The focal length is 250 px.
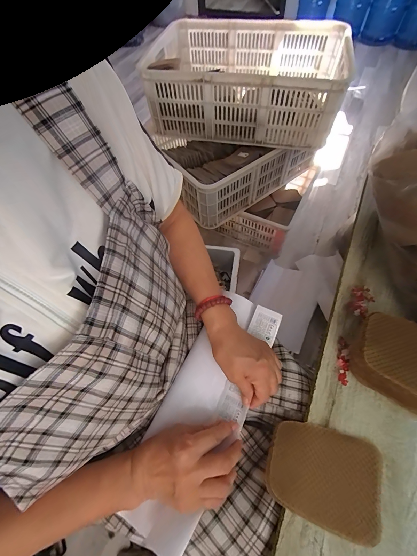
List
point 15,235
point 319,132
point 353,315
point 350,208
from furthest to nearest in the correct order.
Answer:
point 350,208, point 319,132, point 353,315, point 15,235

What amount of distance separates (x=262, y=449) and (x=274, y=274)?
787 mm

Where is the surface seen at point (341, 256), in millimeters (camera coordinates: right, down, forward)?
(565, -89, 1053)

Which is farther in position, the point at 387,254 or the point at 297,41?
the point at 297,41

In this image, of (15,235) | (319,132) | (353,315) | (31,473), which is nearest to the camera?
(15,235)

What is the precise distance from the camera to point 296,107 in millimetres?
743

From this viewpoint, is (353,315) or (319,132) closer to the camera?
(353,315)

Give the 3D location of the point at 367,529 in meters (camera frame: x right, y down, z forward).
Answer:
(0.176, 0.278, 0.274)

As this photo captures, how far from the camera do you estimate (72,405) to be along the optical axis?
0.199 m

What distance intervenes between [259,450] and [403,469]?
174 millimetres

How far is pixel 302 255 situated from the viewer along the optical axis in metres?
1.079

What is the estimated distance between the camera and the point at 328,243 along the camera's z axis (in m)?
1.118

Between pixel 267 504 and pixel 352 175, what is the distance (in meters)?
1.585

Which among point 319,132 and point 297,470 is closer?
point 297,470

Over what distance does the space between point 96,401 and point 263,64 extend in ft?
4.338

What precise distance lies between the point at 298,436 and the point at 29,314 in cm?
33.7

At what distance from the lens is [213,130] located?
85.2cm

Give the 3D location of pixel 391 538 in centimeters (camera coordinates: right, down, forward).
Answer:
(20.0, 28.5, 27.1)

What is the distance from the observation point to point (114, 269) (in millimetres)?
199

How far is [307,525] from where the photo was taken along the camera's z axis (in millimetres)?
280

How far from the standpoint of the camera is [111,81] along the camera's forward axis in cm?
19.8

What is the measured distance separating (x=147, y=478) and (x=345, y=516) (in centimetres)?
22.8

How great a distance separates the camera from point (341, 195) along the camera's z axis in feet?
4.260
